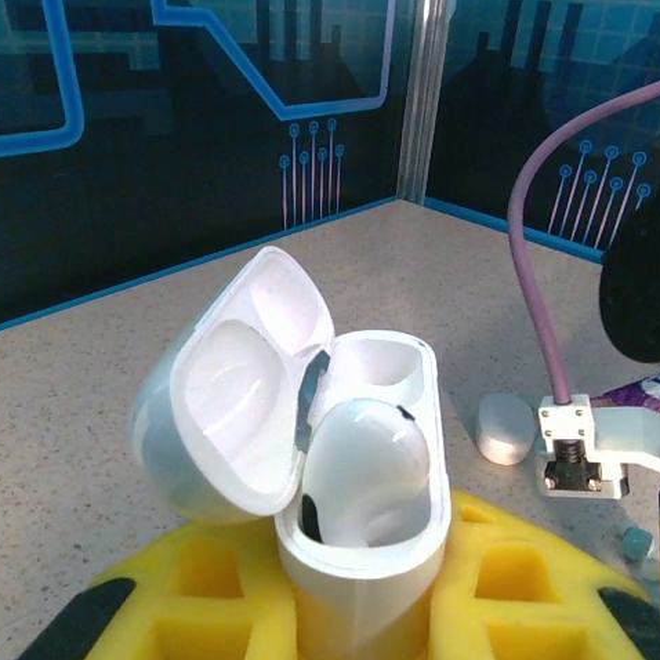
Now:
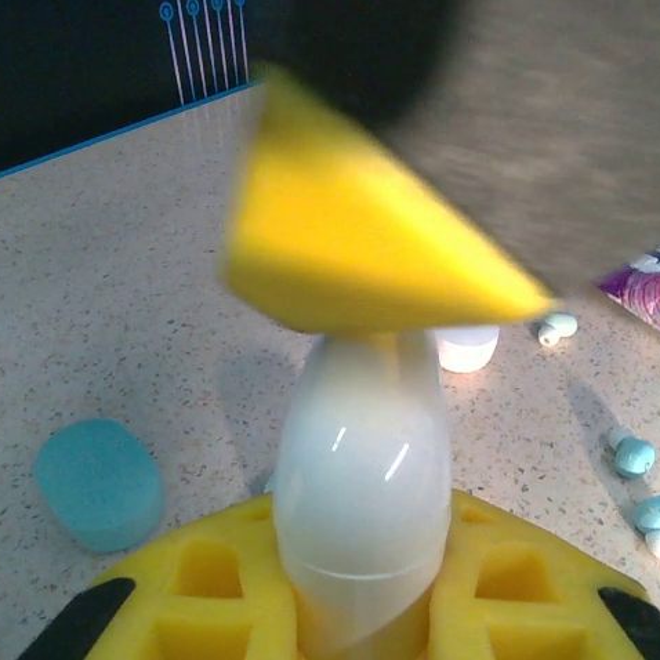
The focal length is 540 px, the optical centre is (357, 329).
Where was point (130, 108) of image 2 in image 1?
[246, 231]
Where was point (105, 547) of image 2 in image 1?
hidden
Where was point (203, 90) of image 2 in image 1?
[302, 219]
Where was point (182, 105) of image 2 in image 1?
[285, 229]
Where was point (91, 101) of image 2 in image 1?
[219, 225]
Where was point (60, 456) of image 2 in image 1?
hidden
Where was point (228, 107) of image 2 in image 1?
[321, 231]
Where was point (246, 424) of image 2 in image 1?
hidden
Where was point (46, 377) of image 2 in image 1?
hidden
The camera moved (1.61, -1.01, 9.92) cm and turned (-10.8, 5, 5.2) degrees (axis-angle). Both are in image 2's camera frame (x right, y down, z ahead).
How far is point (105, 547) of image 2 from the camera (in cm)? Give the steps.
Match in image 1: hidden, so can't triangulate
Depth by eye ≈ 21.0 cm
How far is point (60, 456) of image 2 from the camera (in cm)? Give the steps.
Match in image 1: hidden, so can't triangulate
Depth by eye ≈ 22.3 cm
